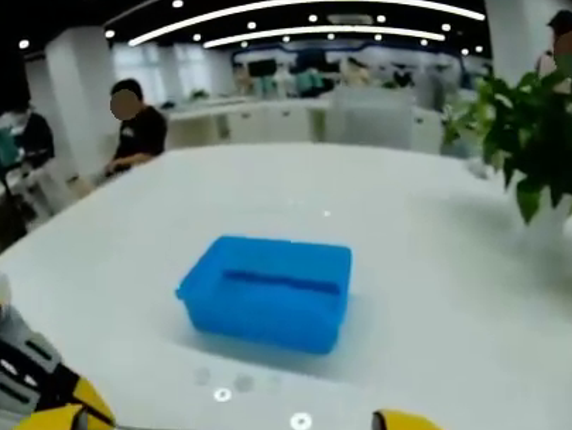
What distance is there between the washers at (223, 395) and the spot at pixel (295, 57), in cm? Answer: about 554.8 cm
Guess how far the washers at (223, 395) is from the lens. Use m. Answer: about 0.231 m
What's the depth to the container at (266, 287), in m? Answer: about 0.368 m
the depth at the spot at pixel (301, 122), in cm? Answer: about 261.0 cm
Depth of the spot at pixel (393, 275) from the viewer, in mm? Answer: about 387 mm
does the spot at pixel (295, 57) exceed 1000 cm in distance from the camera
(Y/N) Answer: N
